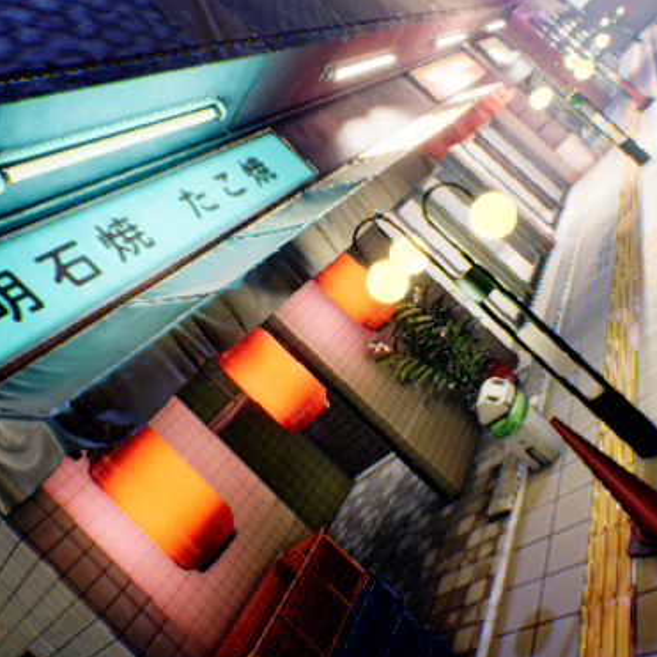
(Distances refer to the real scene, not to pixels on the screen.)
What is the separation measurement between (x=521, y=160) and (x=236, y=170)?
10507mm

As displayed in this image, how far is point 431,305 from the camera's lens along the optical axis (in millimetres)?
7045

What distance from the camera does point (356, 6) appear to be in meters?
7.24

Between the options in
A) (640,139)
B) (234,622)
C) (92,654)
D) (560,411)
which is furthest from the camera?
(640,139)

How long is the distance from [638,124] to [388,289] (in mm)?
11690

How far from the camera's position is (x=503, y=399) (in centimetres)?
478

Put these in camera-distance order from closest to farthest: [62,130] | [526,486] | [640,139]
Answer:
[62,130] → [526,486] → [640,139]

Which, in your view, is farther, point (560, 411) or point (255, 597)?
point (560, 411)

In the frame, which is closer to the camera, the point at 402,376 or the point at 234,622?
the point at 234,622

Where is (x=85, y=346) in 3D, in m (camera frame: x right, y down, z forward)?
(-1.48, 0.10, 3.42)

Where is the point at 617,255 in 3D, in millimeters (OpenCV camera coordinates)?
(3613, -945, 7220)

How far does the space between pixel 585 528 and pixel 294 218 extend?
11.0ft

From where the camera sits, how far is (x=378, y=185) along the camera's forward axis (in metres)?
5.33

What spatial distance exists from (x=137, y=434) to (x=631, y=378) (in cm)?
384

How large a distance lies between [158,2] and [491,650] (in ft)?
17.2

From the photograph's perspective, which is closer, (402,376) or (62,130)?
(62,130)

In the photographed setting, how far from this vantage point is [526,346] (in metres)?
3.86

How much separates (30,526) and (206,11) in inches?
167

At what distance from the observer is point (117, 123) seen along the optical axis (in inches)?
152

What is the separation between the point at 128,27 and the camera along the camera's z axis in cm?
392

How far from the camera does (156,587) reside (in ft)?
12.3

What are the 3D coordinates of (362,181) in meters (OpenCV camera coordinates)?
(0.32, -1.45, 5.42)

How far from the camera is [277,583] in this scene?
162 inches
